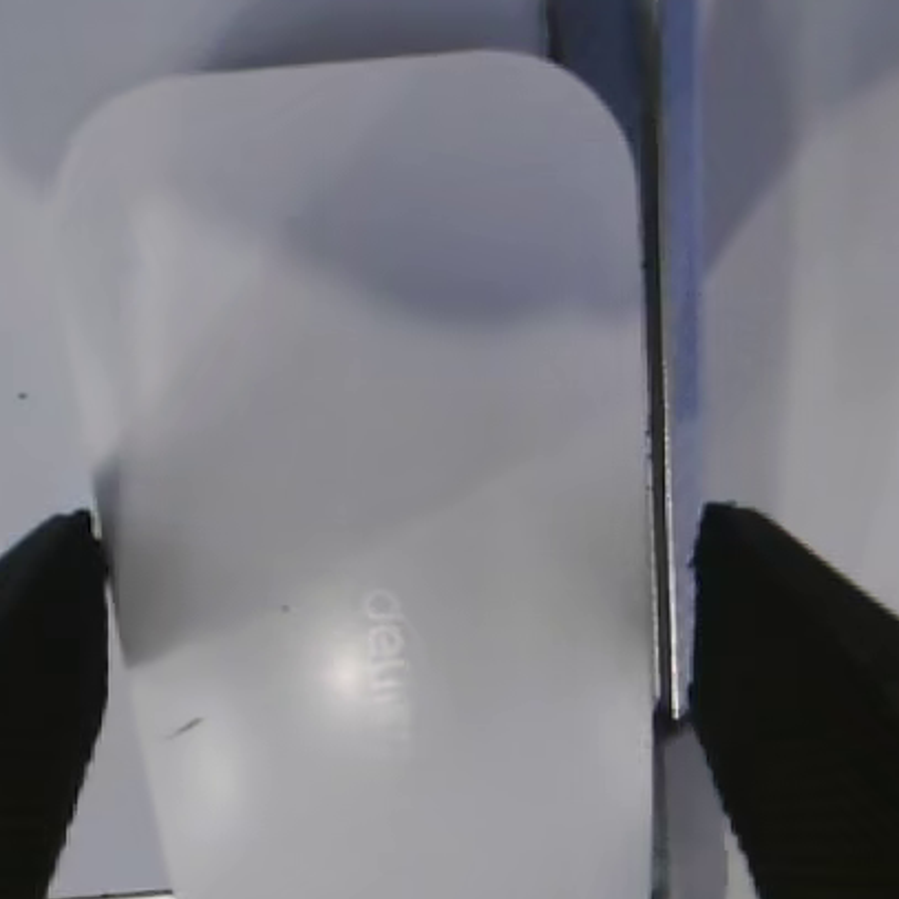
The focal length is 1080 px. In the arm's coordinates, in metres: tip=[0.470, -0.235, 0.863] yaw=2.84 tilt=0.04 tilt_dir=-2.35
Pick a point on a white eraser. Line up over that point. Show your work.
White eraser: at (369, 458)
Spot straight below the gripper: (395, 556)
Gap right in the picture ≈ -0.003 m
Gap up in the picture ≈ 0.012 m
Picture right, in the arm's axes = (cos(yaw), sin(yaw)) = (cos(2.84), sin(2.84)) = (-0.955, 0.297)
Picture up, in the arm's axes = (-sin(yaw), cos(yaw)) = (-0.297, -0.955)
Move = gap right * picture right + gap up * picture up = -0.003 * (-0.955, 0.297) + 0.012 * (-0.297, -0.955) = (-0.001, -0.012) m
Target = tip + move = (0.470, -0.235) + (-0.001, -0.012) = (0.469, -0.247) m
Distance to move = sqrt((-0.001)^2 + (-0.012)^2) = 0.012 m
Lined up to begin with (within 0.02 m)? 0.012 < 0.02, so yes
